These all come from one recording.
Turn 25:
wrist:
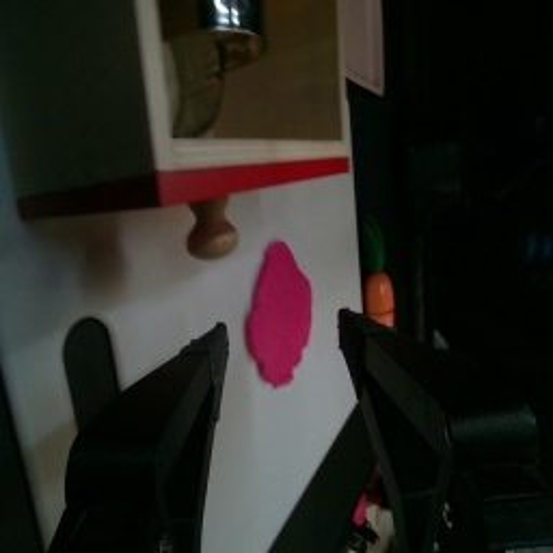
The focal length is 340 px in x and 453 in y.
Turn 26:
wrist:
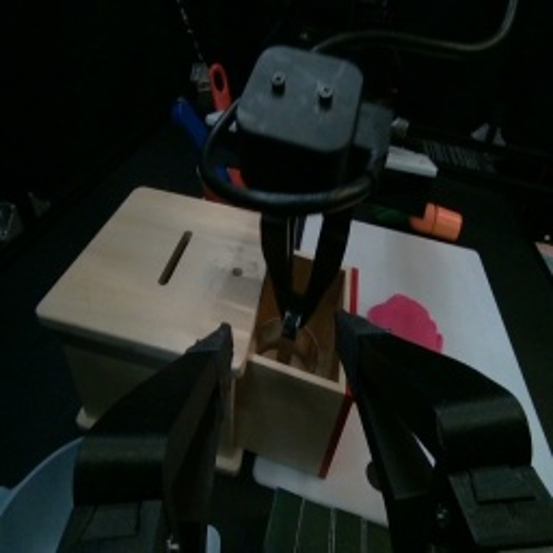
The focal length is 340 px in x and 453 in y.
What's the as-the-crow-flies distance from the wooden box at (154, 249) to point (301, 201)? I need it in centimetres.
about 17.6 centimeters
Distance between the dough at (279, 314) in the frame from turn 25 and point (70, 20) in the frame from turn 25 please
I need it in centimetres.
about 20.0 centimeters
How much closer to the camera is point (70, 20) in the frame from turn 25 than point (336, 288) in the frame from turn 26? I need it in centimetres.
22.4 centimeters
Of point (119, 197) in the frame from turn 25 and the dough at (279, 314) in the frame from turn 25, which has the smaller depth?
point (119, 197) in the frame from turn 25
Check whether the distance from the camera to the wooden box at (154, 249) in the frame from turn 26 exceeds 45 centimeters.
nope
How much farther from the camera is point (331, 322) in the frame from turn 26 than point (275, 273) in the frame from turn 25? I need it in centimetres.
5.5 centimeters
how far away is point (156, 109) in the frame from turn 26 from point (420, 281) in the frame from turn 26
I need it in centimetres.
about 58.4 centimeters
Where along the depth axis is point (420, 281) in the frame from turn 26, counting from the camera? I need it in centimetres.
about 46.1 centimeters
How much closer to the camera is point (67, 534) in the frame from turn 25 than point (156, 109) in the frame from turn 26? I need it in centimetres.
64.3 centimeters
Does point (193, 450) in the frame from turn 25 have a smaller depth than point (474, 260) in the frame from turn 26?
yep
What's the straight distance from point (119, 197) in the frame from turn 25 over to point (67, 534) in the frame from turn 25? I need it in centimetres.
about 5.8 centimeters
